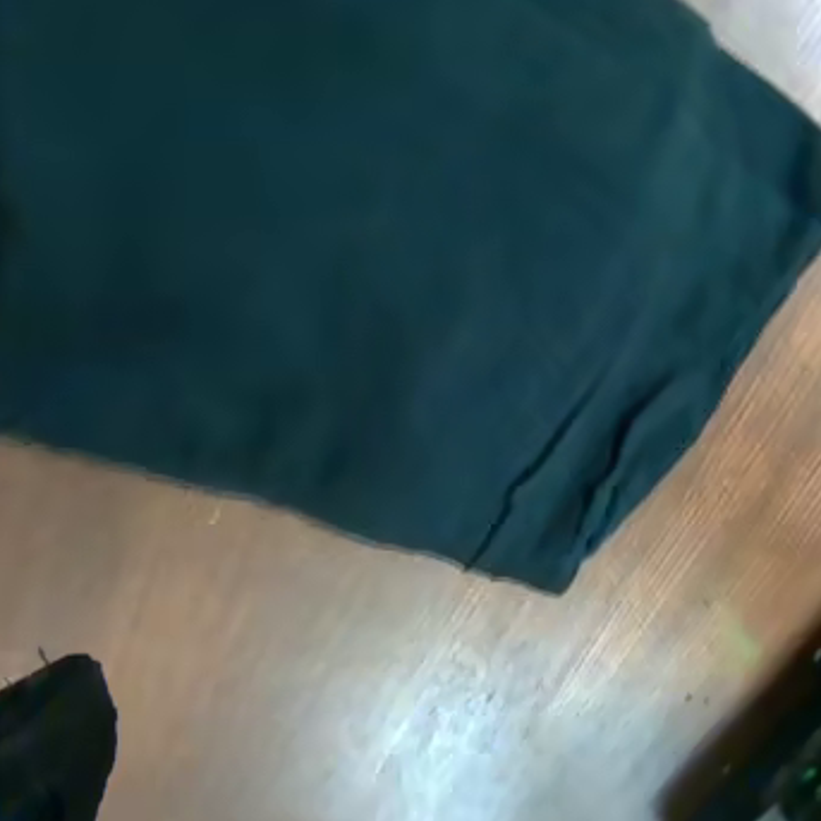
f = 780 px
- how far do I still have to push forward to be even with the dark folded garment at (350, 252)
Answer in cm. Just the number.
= 11.3
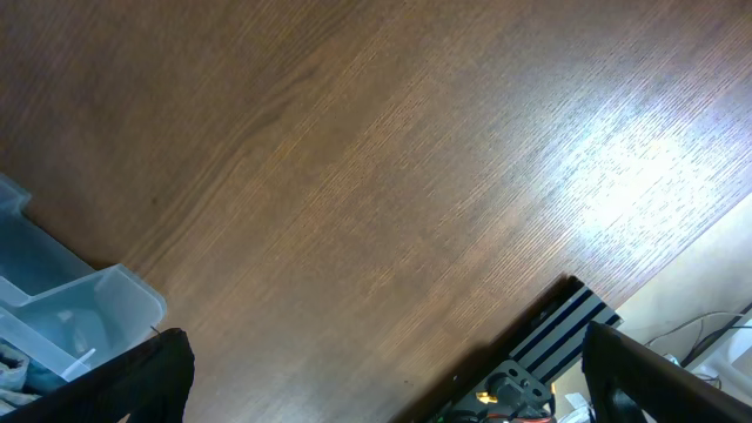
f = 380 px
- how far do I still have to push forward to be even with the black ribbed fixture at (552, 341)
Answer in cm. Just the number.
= 21.8
